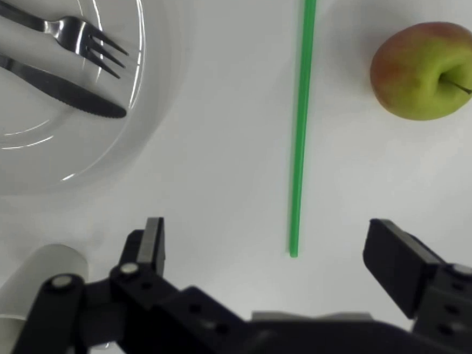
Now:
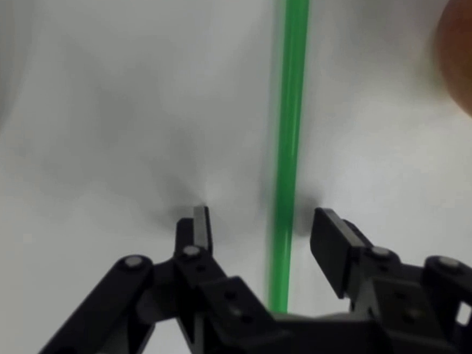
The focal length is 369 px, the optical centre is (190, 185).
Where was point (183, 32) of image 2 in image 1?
[254, 68]
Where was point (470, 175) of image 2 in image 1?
[395, 134]
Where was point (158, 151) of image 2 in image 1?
[239, 123]
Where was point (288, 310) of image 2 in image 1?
[301, 207]
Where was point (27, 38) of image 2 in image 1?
[184, 72]
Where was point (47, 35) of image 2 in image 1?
[193, 71]
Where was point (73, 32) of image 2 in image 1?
[204, 69]
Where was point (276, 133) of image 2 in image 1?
[296, 113]
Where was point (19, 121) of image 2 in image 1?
[176, 110]
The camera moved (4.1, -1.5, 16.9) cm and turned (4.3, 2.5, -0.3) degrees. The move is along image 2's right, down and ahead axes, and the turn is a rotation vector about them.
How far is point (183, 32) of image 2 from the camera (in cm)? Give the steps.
In image 1: (254, 68)
Lens distortion: small
Corrected for the turn = (254, 68) rotated by (-4.3, -2.5, 0.3) degrees = (237, 99)
Shift in y = 99 - 32 = 67 px
Pixels from centre = 99 - 185 = -86 px
Depth = (focal length × move down - pixels from centre × move ahead) / shift = (369 × (-1.5) - (-86) × 16.9) / 67 = (-553.5 - (-1453.4)) / 67 = 899.9 / 67 = 13.4 cm
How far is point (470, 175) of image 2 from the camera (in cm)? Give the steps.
In image 1: (395, 134)
Lens distortion: small
Corrected for the turn = (395, 134) rotated by (-4.3, -2.5, 0.3) degrees = (373, 164)
Shift in x = 373 - 470 = -97 px
Pixels from centre = 373 - 190 = 183 px
Depth = (focal length × move right - pixels from centre × move ahead) / shift = (369 × 4.1 - 183 × 16.9) / (-97) = (1512.9 - 3092.7) / (-97) = -1579.8 / (-97) = 16.3 cm
